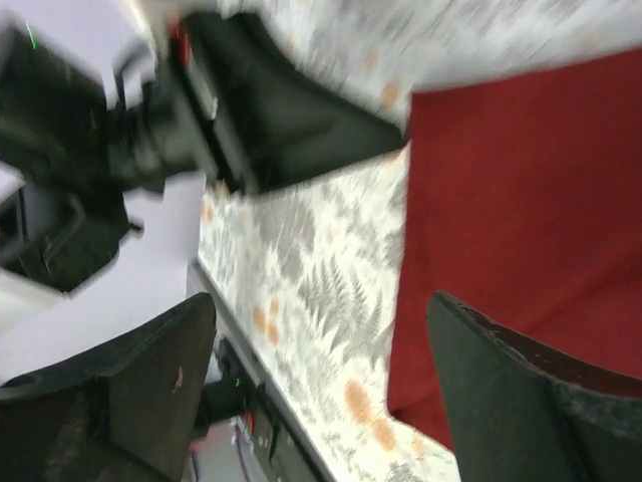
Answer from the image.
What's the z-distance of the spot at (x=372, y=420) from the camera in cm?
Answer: 39.0 centimeters.
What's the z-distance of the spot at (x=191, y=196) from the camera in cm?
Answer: 77.7 centimeters.
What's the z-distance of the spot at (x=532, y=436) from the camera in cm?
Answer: 7.3 centimeters.
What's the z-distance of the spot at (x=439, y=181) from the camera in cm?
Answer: 28.9 centimeters.
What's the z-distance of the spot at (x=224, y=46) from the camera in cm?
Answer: 20.9 centimeters.
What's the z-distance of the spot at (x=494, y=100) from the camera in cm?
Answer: 24.8 centimeters.
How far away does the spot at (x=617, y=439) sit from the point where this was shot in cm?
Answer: 5.2 centimeters.
